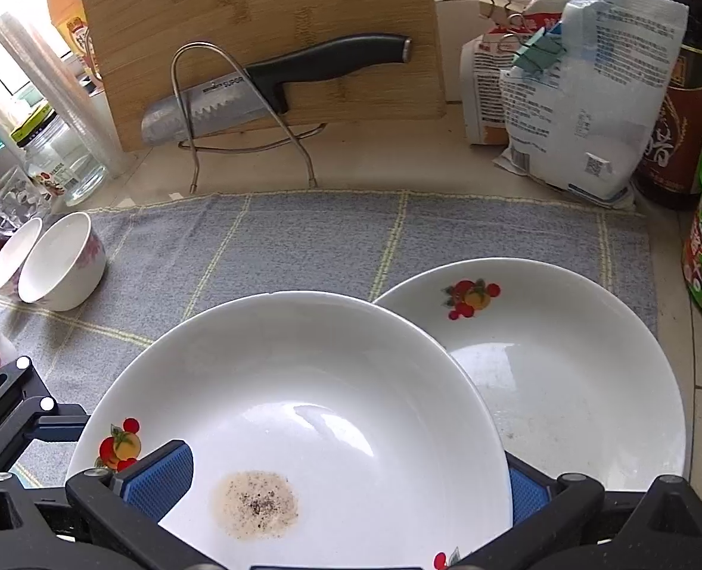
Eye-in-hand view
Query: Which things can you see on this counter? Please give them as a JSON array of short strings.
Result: ["white plates or shallow bowls", "small bowls", "knife", "wooden board", "metal rack", "glass jar", "clipped bag", "dark bottle", "grey cloth"]
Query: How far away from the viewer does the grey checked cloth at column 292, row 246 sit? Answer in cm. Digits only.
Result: 33.8
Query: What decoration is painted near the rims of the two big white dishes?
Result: Red and orange fruit with leaves
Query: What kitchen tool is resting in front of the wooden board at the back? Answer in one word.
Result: Knife
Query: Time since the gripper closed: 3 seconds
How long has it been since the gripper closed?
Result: 3 seconds
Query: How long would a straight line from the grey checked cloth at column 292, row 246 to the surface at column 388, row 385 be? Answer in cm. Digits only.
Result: 21.1
